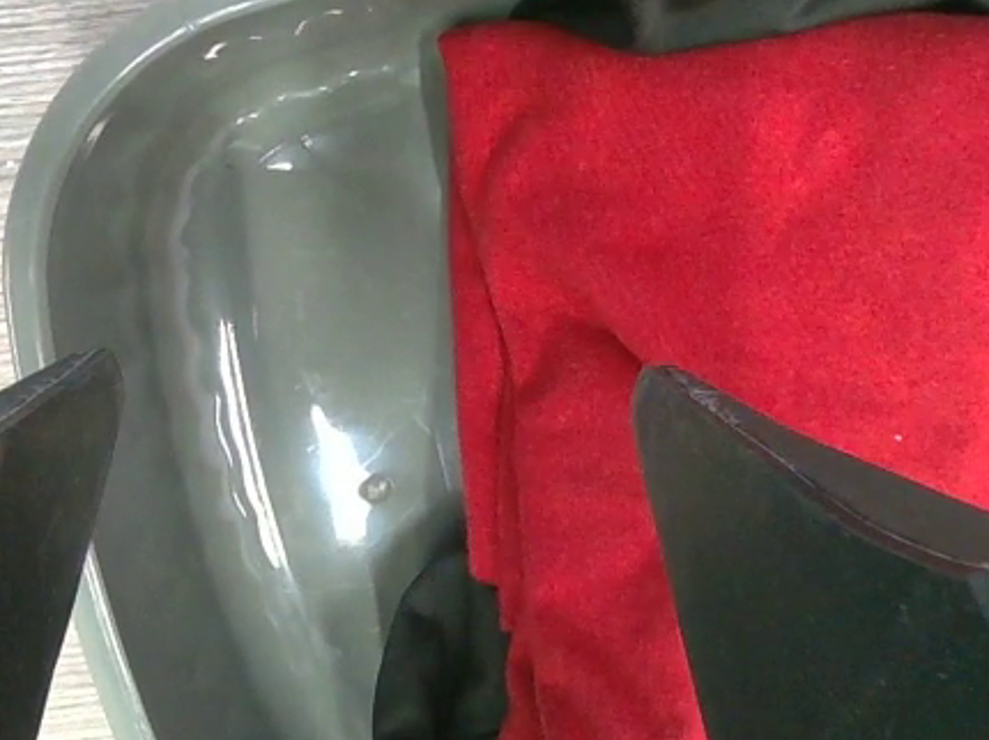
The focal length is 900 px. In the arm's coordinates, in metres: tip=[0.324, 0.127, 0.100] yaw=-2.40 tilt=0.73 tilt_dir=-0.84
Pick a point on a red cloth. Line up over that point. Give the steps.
Red cloth: pixel (852, 221)
Spot straight below the gripper: (372, 299)
Offset right in the picture ≈ 0.100 m
Offset up in the picture ≈ 0.025 m
Picture right, in the arm's axes = (cos(yaw), sin(yaw)) = (cos(-2.40), sin(-2.40)) = (-0.737, -0.675)
Picture up, in the arm's axes = (-sin(yaw), cos(yaw)) = (0.675, -0.737)
Move = offset right × picture right + offset up × picture up = 0.100 × (-0.737, -0.675) + 0.025 × (0.675, -0.737) = (-0.057, -0.086) m
Goal = tip + move = (0.324, 0.127) + (-0.057, -0.086) = (0.267, 0.041) m
Distance to move = √((-0.057)² + (-0.086)²) = 0.103 m
Lined up before moving (within 0.02 m)? 0.103 ≥ 0.02, so no
